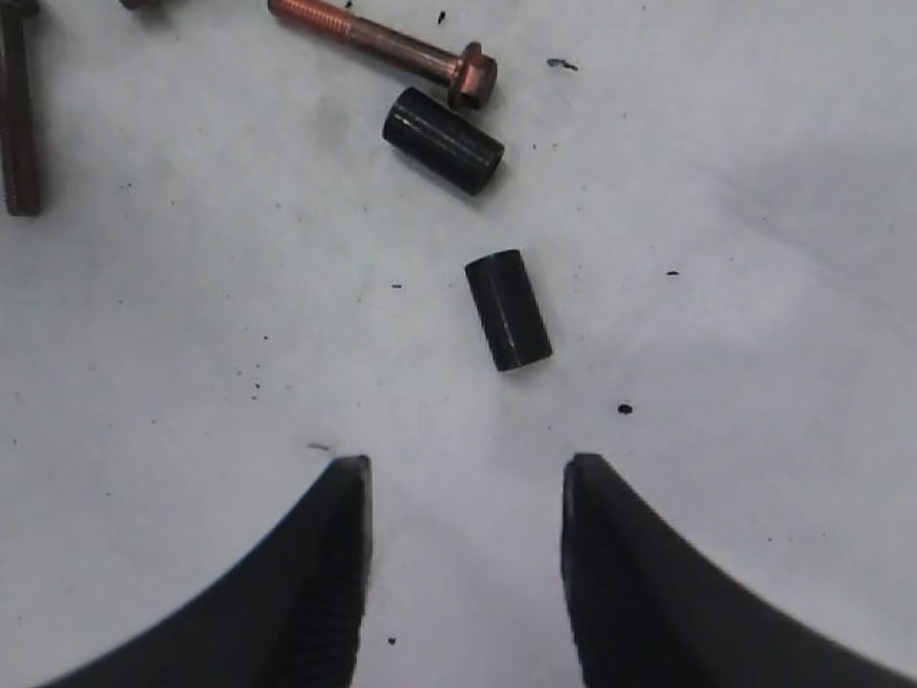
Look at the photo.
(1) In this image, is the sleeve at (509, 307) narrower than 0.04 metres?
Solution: yes
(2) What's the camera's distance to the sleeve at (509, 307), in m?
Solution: 0.209
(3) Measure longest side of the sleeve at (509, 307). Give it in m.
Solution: 0.035
